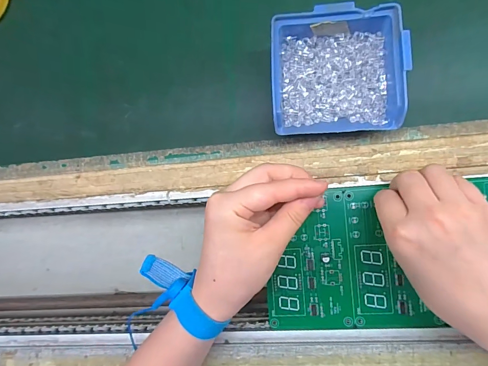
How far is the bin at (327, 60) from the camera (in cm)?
27.7
